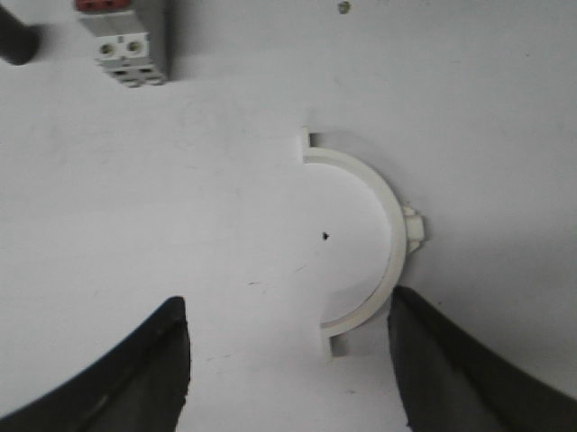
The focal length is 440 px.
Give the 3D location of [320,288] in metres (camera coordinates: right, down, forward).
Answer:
(0.024, 0.057, 0.302)

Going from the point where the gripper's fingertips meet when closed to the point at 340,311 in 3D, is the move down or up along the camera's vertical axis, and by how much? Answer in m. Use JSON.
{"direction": "down", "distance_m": 0.040}

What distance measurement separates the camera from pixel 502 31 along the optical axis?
322mm

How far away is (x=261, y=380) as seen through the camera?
0.968 ft

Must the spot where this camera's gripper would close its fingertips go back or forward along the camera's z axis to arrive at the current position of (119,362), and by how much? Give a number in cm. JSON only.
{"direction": "back", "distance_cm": 3.4}

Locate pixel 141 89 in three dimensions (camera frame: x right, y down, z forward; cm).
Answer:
(-10.6, -8.6, 33.1)

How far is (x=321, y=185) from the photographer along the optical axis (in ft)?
1.025

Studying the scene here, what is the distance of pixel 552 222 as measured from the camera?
30.1cm

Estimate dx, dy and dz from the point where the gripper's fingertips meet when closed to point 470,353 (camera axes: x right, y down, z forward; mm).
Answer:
(31, -5, -35)

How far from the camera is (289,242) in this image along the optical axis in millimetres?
307

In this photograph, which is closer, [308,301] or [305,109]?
[308,301]

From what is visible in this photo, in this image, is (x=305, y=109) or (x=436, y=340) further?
(x=305, y=109)

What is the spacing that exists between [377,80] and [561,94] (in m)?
0.127

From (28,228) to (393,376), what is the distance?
0.272 meters

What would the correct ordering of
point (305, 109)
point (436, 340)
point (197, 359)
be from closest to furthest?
1. point (436, 340)
2. point (197, 359)
3. point (305, 109)

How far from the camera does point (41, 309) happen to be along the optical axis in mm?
310

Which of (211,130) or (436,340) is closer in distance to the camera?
(436,340)

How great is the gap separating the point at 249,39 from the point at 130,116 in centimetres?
10.5

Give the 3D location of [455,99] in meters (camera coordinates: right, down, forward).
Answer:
(0.120, -0.075, 0.316)

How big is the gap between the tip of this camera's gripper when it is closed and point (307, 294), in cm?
18.8

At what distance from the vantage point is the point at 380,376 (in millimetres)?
292

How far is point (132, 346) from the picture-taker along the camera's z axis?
0.291ft

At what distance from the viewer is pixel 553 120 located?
31.1cm

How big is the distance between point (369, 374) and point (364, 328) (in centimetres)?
2.9

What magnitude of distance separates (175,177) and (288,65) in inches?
4.60

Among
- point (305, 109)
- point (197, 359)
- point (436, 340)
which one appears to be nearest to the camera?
point (436, 340)

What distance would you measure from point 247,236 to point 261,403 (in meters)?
0.110
